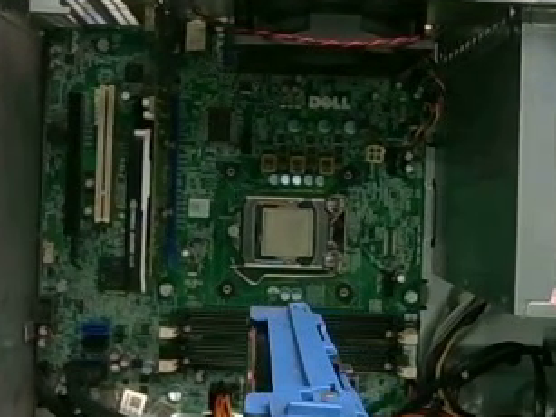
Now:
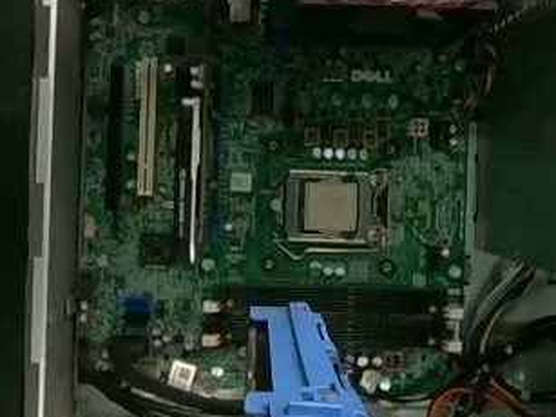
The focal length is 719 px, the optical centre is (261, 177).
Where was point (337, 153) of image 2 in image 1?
[294, 179]
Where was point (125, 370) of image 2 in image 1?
[80, 397]
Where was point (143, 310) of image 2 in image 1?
[103, 335]
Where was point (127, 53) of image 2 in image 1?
[86, 80]
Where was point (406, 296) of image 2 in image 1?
[363, 321]
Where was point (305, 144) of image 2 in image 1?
[262, 170]
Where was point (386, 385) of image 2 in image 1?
hidden
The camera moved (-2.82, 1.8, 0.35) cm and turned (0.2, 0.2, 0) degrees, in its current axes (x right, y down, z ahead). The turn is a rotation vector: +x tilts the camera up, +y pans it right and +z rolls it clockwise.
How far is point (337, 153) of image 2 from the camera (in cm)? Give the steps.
Match in image 1: (294, 179)
Lens distortion: small
With the camera's turn undone = (294, 179) rotated by (-0.2, -0.2, 0) degrees = (291, 182)
Shift in x = 291 − 337 = -46 px
Pixels from centre = 291 − 261 = 30 px
Depth = (focal length × move right − pixels from centre × move ahead) ÷ shift = (719 × (-2.82) − 30 × 0.35) ÷ (-46) = (-2027.58 − 10.5) ÷ (-46) = -2038.08 ÷ (-46) = 44.3 cm
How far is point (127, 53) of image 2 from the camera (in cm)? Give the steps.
Match in image 1: (86, 80)
Lens distortion: small
With the camera's turn undone = (86, 80) rotated by (-0.2, -0.2, 0) degrees = (83, 82)
Shift in x = 83 − 127 = -44 px
Pixels from centre = 83 − 261 = -178 px
Depth = (focal length × move right − pixels from centre × move ahead) ÷ shift = (719 × (-2.82) − (-178) × 0.35) ÷ (-44) = (-2027.58 − (-62.3)) ÷ (-44) = -1965.28 ÷ (-44) = 44.7 cm
